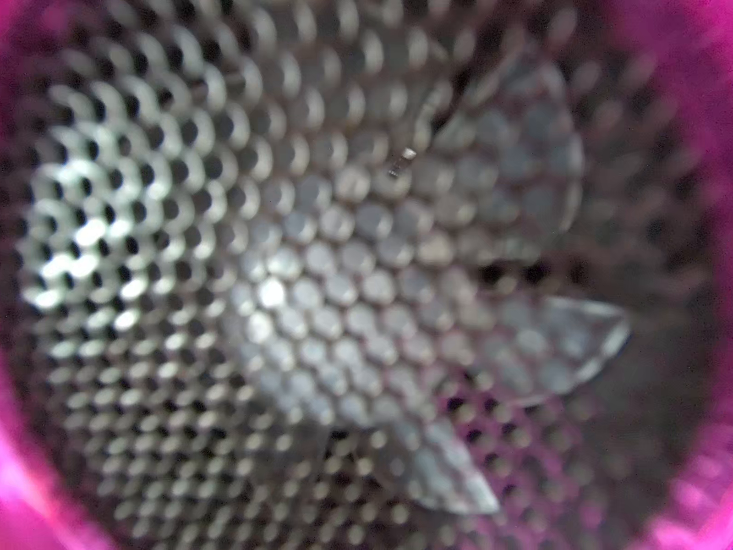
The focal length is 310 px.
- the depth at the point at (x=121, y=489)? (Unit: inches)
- About 3 inches
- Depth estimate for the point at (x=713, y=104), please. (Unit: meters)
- About 0.05 meters
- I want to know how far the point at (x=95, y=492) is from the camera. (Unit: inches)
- About 3 inches
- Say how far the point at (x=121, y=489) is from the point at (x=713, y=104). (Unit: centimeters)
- About 16 centimeters
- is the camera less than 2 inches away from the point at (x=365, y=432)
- No
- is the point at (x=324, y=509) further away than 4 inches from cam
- No
